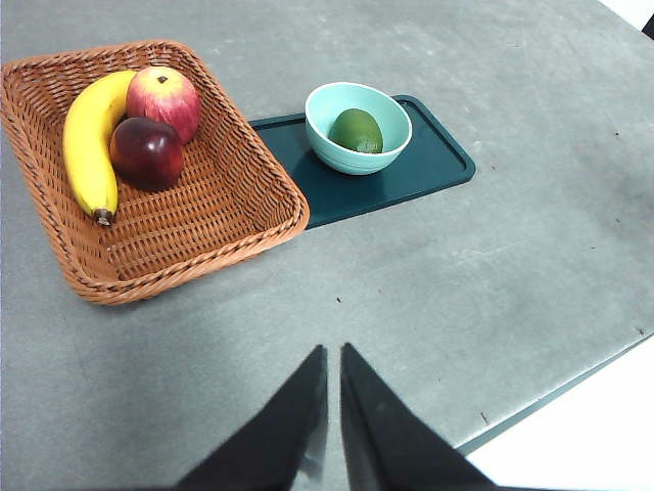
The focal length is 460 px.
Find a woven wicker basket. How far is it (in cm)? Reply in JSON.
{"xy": [241, 220], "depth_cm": 44.9}
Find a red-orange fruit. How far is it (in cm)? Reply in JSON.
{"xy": [164, 99], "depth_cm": 43.1}
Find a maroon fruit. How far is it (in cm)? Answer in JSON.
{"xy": [147, 151], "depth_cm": 40.5}
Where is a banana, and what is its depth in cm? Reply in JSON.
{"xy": [86, 142], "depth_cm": 40.9}
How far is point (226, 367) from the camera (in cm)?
37.0
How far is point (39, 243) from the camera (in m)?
0.398
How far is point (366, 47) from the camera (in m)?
0.701
